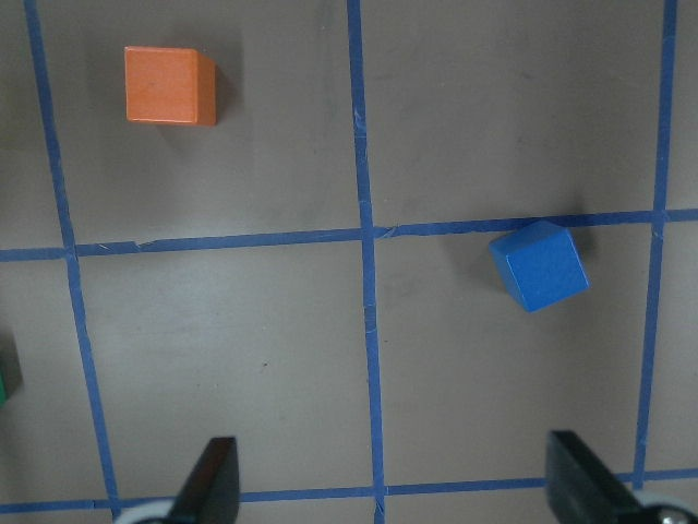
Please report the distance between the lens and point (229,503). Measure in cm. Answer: 13.6 cm
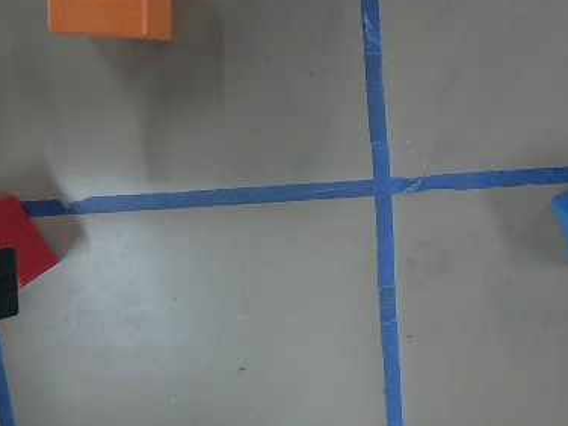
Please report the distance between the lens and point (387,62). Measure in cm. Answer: 39.6 cm
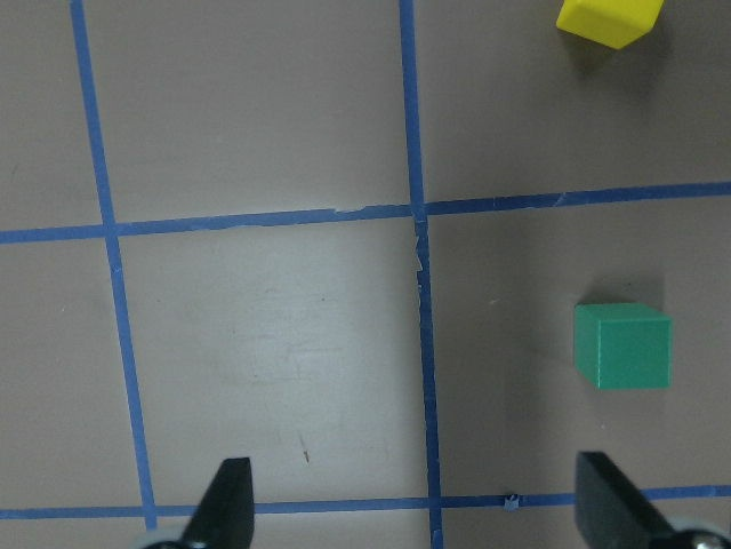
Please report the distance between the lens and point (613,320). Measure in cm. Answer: 35.4 cm
